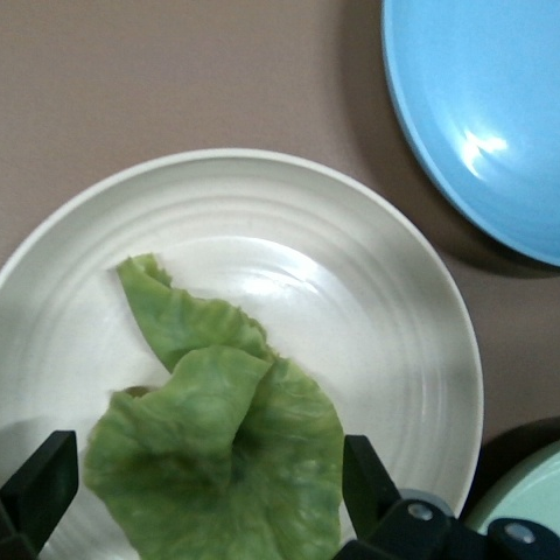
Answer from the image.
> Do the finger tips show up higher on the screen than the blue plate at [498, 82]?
no
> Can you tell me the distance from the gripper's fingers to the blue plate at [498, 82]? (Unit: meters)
0.202
